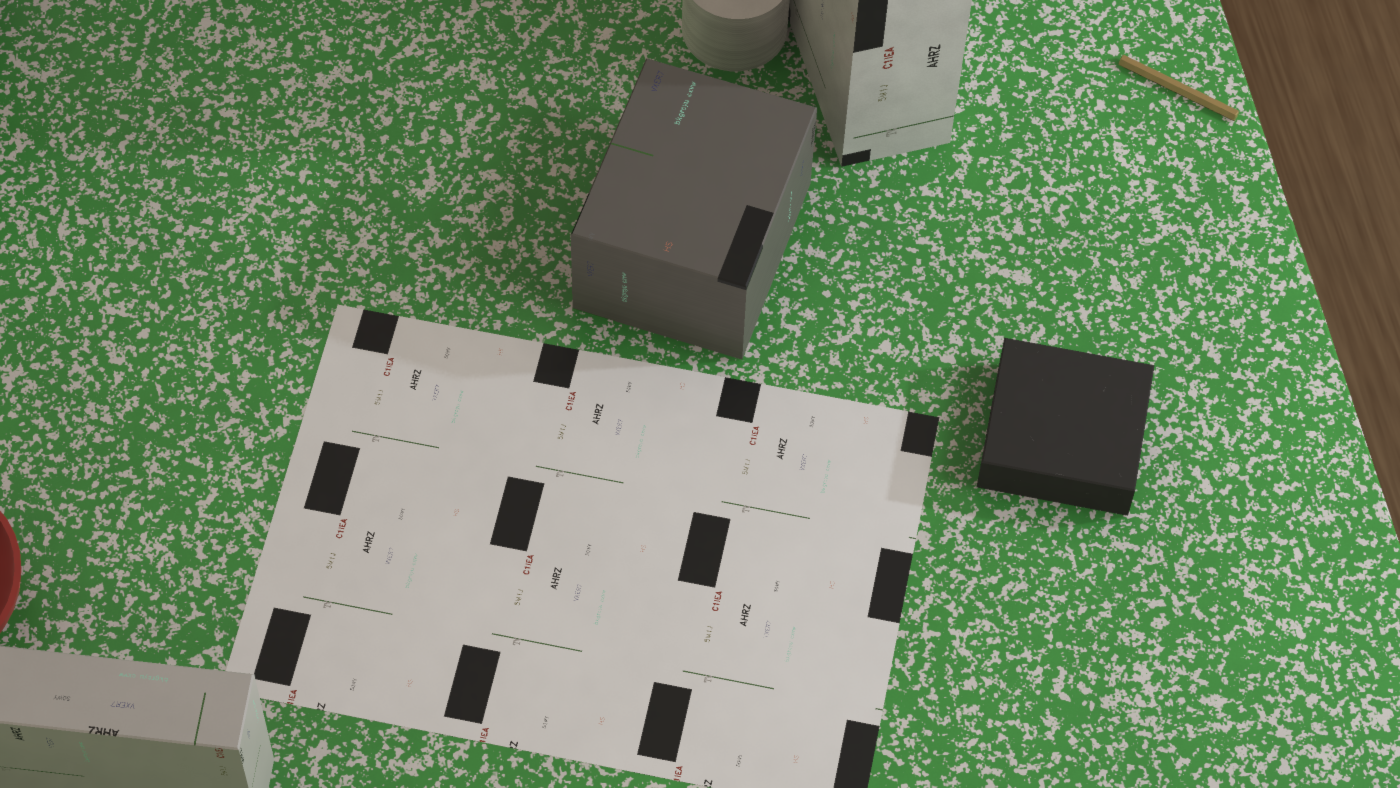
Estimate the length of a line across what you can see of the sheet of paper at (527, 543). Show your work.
Physical size ≈ 29.7 cm
Edge pixels: (279, 496), (900, 616)
Size in pixels = √((900 - 279)² + (616 - 496)²) = 632 px
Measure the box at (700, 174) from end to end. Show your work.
Physical size ≈ 12.6 cm
Edge pixels: (653, 332), (729, 82)
Size in pixels = √((729 - 653)² + (332 - 82)²) = 261 px
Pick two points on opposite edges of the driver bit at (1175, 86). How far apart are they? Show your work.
Physical size ≈ 6.6 cm
Edge pixels: (1120, 59), (1236, 116)
Size in pixels = √((1236 - 1120)² + (116 - 59)²) = 129 px
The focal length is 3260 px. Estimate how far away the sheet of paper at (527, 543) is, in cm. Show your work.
Depth = focal length · physical size / size in pixels = 3260 · 29.7 / 632 = 153.2 cm
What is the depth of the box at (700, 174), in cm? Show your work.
Depth = focal length · physical size / size in pixels = 3260 · 12.6 / 261 = 157.4 cm
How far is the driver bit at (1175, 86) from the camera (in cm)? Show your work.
Depth = focal length · physical size / size in pixels = 3260 · 6.6 / 129 = 166.8 cm
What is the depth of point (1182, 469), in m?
1.550
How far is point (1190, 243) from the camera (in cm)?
161.4
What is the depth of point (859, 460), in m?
1.549
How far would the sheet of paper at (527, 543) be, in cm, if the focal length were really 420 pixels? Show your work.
Depth = focal length · physical size / size in pixels = 420 · 29.7 / 632 = 19.7 cm
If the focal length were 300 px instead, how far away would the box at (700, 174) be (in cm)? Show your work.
Depth = focal length · physical size / size in pixels = 300 · 12.6 / 261 = 14.5 cm
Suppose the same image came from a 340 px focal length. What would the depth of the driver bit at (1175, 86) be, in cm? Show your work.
Depth = focal length · physical size / size in pixels = 340 · 6.6 / 129 = 17.4 cm
